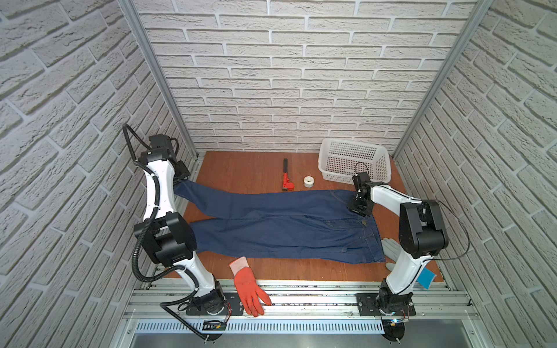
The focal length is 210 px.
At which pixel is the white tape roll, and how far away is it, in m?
(309, 181), 1.100 m
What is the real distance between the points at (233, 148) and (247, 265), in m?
0.669
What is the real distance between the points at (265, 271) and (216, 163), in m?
0.672
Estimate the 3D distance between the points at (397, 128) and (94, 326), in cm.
146.2
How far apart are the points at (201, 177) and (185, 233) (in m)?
0.708
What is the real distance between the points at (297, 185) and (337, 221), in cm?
27.7
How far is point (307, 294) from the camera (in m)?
0.786
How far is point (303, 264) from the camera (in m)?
0.850
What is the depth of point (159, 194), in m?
0.496
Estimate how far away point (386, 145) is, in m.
1.243
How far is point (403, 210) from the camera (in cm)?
54.1
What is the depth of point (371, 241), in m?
0.898
